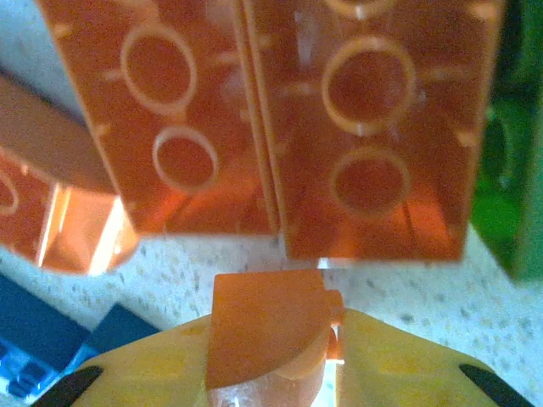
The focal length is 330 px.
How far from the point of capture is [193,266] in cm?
10.6

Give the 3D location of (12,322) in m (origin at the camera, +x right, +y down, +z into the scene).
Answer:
(-0.098, 0.044, 0.124)

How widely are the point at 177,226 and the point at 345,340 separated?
0.154 feet

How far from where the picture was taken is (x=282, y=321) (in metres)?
0.078

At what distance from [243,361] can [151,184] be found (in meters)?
0.043

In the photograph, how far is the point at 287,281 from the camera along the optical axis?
8.7cm

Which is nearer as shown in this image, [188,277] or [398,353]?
[398,353]

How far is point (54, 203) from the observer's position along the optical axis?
0.232ft

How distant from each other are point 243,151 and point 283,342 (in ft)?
0.145

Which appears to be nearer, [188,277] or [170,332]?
[170,332]

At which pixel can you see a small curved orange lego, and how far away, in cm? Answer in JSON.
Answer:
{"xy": [267, 326], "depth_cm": 7.8}

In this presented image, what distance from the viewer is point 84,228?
7.9 centimetres

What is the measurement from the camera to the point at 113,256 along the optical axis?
89 mm

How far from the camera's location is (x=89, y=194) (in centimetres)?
7.0

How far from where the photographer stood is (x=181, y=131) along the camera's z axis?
0.188 ft

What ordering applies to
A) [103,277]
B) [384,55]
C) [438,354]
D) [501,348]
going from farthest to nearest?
[103,277] > [501,348] > [438,354] > [384,55]

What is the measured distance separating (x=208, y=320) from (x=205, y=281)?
1.05 inches

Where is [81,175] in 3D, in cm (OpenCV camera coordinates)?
(-4.2, -0.7, 7.2)
